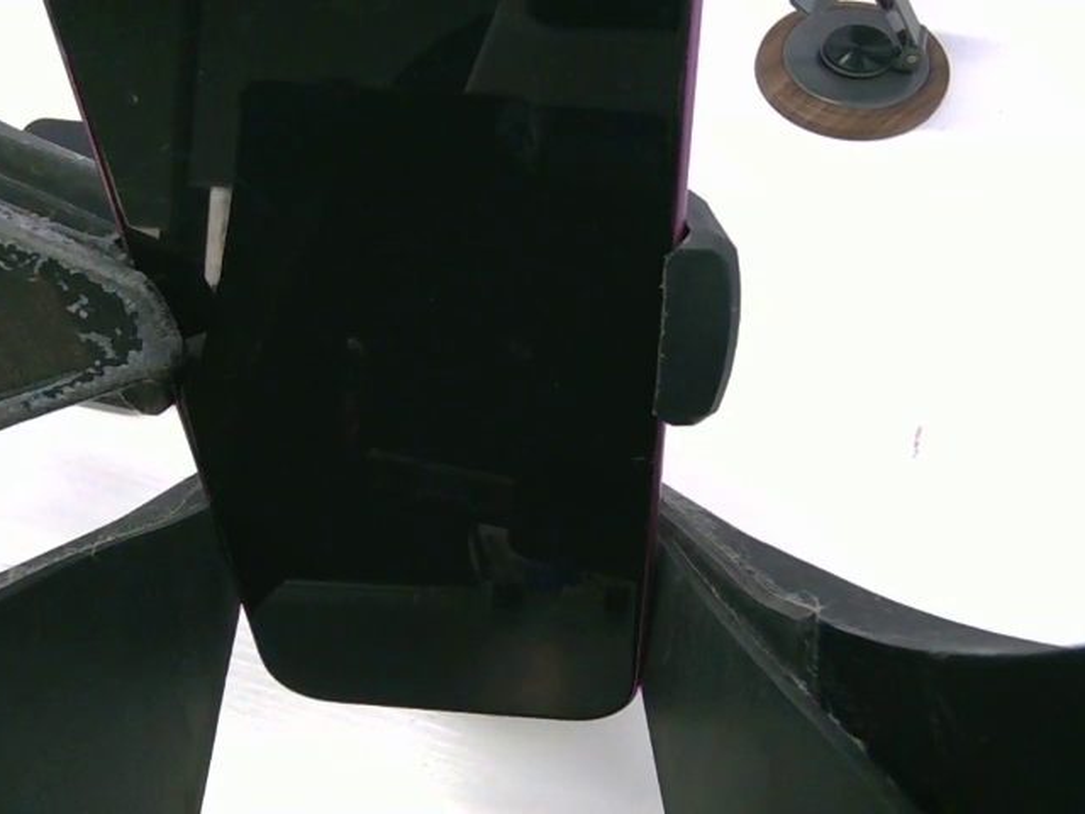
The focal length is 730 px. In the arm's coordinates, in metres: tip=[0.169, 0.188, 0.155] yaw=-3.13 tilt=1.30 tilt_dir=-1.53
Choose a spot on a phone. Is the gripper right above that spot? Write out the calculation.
Phone: pixel (441, 139)
Where the gripper would land: (436, 493)
Error right in the picture ≈ 0.011 m
Error up in the picture ≈ 0.019 m
Picture right, in the arm's axes = (cos(yaw), sin(yaw)) = (cos(-3.13), sin(-3.13)) = (-1.000, -0.012)
Picture up, in the arm's axes = (-sin(yaw), cos(yaw)) = (0.012, -1.000)
Move = error right × picture right + error up × picture up = 0.011 × (-1.000, -0.012) + 0.019 × (0.012, -1.000) = (-0.011, -0.019) m
Goal = tip + move = (0.169, 0.188) + (-0.011, -0.019) = (0.158, 0.169) m
Length of the move = √((-0.011)² + (-0.019)²) = 0.022 m
Lined up (within 0.02 m)? 0.022 ≥ 0.02, so no
